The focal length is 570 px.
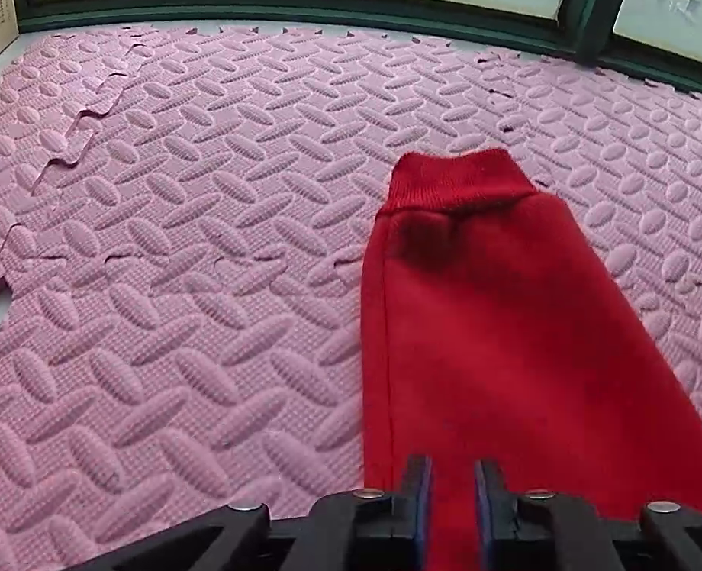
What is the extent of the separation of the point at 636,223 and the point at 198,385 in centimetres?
25.8

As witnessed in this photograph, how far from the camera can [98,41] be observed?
430 mm

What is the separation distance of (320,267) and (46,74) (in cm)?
31.7

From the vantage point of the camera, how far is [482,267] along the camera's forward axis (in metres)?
0.244

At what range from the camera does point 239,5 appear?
0.478 meters

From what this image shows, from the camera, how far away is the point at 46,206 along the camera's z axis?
0.285m

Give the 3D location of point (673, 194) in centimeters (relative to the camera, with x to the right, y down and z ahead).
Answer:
(21.3, -6.6, 33.3)

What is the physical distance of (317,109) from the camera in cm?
35.5

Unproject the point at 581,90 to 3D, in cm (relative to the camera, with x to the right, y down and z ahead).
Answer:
(18.4, -16.6, 42.5)

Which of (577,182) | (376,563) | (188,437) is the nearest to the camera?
(376,563)

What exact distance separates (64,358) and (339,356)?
0.390ft

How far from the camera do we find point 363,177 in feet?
1.014

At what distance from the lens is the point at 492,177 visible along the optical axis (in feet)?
0.894

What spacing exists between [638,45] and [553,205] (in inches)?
15.49

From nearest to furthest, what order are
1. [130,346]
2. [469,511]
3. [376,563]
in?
[376,563] → [469,511] → [130,346]

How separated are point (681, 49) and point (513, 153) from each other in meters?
0.347

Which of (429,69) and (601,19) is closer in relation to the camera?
(429,69)

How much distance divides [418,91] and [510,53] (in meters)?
0.137

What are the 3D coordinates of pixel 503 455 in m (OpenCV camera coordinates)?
(0.053, 0.060, 0.188)

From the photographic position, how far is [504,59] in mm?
449

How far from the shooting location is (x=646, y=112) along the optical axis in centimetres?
41.5

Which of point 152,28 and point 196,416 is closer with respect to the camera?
point 196,416

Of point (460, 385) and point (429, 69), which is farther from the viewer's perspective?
point (429, 69)
